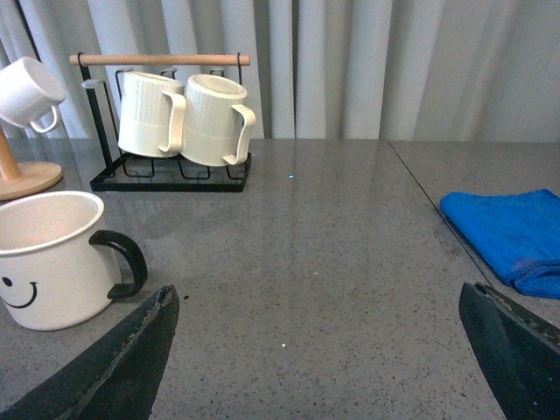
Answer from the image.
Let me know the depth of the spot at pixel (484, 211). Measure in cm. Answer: 41.8cm
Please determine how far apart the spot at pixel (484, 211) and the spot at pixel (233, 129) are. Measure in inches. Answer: 12.8in
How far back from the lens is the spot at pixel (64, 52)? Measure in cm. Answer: 64.3cm
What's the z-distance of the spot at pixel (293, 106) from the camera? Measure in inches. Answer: 28.6in
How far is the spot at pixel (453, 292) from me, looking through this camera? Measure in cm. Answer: 33.2cm
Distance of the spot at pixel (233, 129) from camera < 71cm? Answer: Yes
